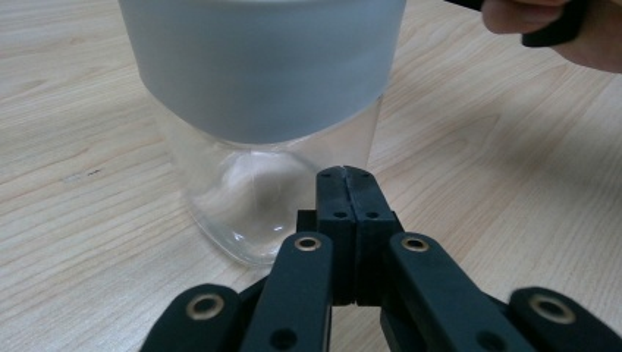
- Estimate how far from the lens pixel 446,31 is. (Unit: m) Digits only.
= 0.346
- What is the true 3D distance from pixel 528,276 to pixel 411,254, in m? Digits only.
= 0.108
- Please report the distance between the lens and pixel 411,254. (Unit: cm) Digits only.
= 6.7
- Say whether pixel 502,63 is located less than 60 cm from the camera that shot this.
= Yes
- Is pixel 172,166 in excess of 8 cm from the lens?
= Yes
